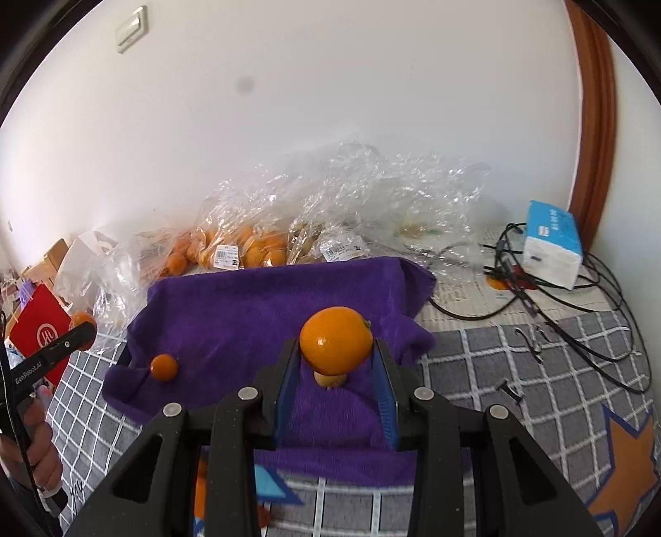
Q1. Do you think the smooth orange located at (336, 345) is too wide for the gripper fingers if they open to 57 mm?
1) No
2) Yes
A1. 1

Q2. In the picture, is the smooth orange located at (336, 345) further left or further right than the blue-white box located at (552, 244)?
1) right
2) left
A2. 2

Q3. The smooth orange located at (336, 345) stays put; to reach it, must the blue-white box located at (552, 244) move farther from the camera or closer to it?
1) closer
2) farther
A3. 1

Q4. Picture-wise, does getting the smooth orange located at (336, 345) to the blue-white box located at (552, 244) require moving it down or up?
1) up
2) down
A4. 1

